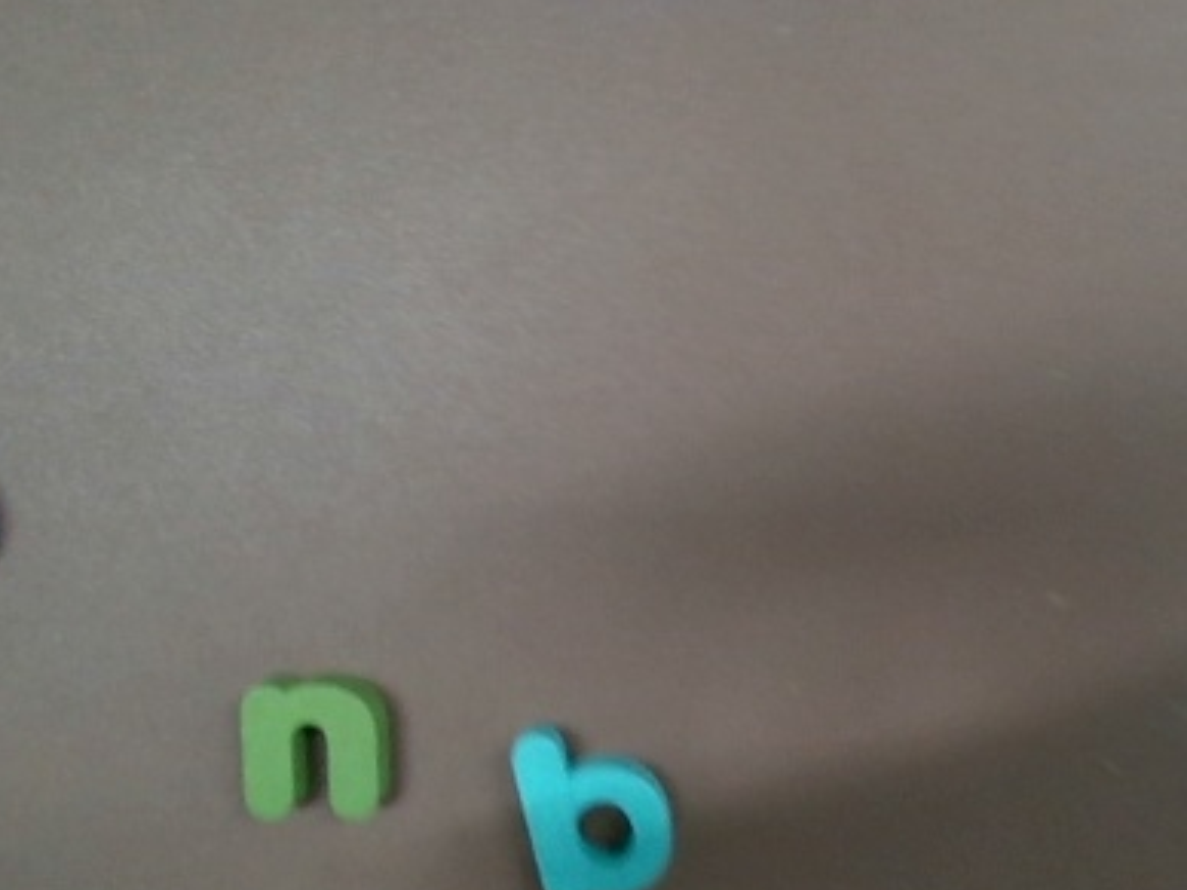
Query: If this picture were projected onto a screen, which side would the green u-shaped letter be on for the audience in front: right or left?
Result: left
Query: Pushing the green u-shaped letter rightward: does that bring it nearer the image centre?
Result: yes
